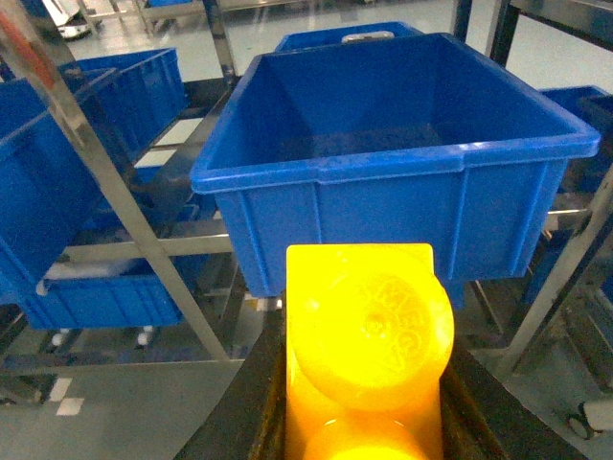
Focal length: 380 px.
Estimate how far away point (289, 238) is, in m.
0.38
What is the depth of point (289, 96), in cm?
75.8
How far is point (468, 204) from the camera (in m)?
0.35
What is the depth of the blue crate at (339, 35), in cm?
96.4
